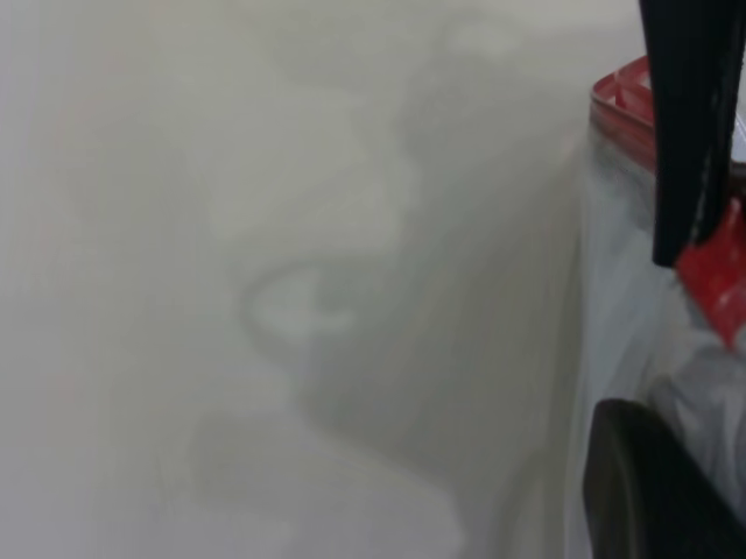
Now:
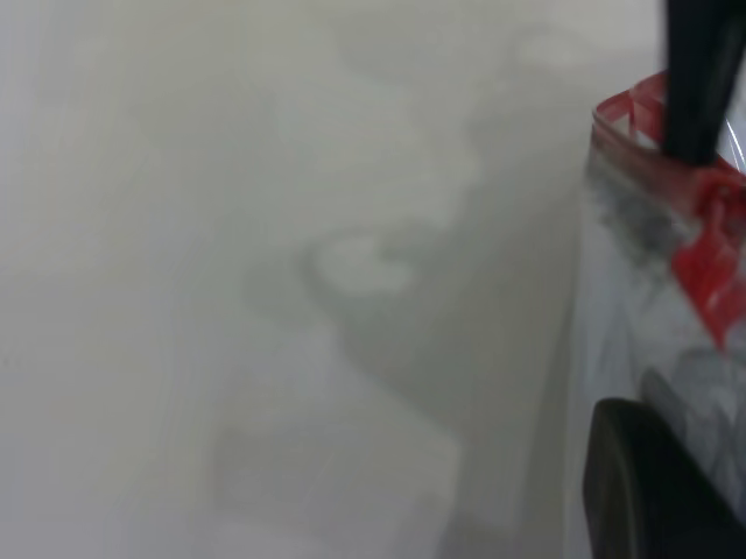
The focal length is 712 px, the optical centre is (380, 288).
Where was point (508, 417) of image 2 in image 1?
[468, 437]
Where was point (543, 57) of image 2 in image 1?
[484, 50]
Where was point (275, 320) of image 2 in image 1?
[222, 357]
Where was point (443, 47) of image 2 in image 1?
[381, 48]
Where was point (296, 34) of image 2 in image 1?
[228, 46]
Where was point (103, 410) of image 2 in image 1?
[47, 470]
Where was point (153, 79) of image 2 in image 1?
[80, 108]
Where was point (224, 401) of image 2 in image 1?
[173, 449]
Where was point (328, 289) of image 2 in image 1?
[275, 318]
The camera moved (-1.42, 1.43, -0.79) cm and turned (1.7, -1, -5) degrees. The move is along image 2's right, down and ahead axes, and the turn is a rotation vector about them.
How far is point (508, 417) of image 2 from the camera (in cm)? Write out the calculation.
Same point in image 1: (468, 437)
Lens distortion: small
With the camera's turn undone = (468, 437) rotated by (-1.7, 1, 5) degrees = (467, 467)
Disparity in y = 467 − 417 = 50 px
Pixels from centre = 467 − 288 = 179 px
Depth = (focal length × move down − pixels from centre × move ahead) ÷ disparity = (712 × 1.43 − 179 × (-0.79)) ÷ 50 = (1018.16 − (-141.41)) ÷ 50 = 1159.57 ÷ 50 = 23.2 cm
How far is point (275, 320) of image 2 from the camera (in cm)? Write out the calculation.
Same point in image 1: (222, 357)
Lens distortion: small
With the camera's turn undone = (222, 357) rotated by (-1.7, 1, 5) degrees = (228, 365)
Disparity in x = 228 − 275 = -47 px
Pixels from centre = 228 − 380 = -152 px
Depth = (focal length × move right − pixels from centre × move ahead) ÷ disparity = (712 × (-1.42) − (-152) × (-0.79)) ÷ (-47) = (-1011.04 − 120.08) ÷ (-47) = -1131.12 ÷ (-47) = 24.1 cm
